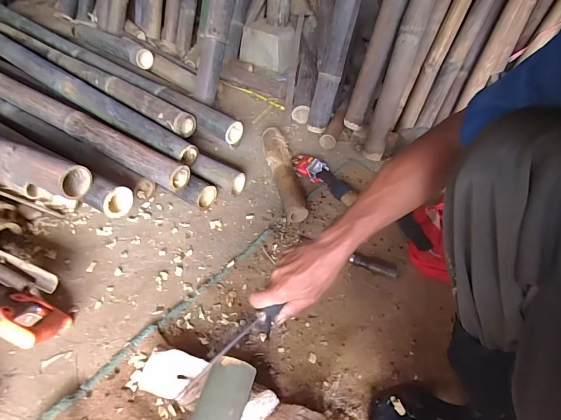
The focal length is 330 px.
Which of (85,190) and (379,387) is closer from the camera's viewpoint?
(379,387)

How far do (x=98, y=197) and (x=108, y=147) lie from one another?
0.183m

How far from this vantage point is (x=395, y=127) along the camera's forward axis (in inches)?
43.24

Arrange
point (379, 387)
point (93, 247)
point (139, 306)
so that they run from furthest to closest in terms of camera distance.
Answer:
point (93, 247) → point (139, 306) → point (379, 387)

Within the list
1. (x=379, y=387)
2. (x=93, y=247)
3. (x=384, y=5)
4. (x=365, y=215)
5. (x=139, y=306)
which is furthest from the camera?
(x=384, y=5)

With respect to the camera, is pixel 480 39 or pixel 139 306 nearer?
pixel 139 306

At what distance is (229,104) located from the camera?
4.014 feet

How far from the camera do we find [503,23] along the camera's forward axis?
97.3 centimetres

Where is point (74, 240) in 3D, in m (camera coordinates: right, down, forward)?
(-0.472, 0.070, 0.746)

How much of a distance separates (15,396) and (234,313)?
1.214 feet

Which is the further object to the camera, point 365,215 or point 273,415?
point 273,415

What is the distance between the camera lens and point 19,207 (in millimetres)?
771

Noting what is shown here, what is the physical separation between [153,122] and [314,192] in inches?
18.92

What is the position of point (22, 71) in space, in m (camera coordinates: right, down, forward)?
(-0.868, -0.467, 1.098)

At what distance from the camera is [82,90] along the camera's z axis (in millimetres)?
927

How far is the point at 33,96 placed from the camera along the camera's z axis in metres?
0.903

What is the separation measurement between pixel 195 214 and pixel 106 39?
3.364 ft

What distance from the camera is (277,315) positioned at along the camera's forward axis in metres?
0.483

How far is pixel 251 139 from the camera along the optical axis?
1057mm

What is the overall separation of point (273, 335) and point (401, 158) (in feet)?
1.300

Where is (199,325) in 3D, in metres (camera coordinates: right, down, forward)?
(-0.156, 0.222, 0.626)

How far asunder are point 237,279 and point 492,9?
1.087 metres

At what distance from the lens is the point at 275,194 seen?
35.20 inches
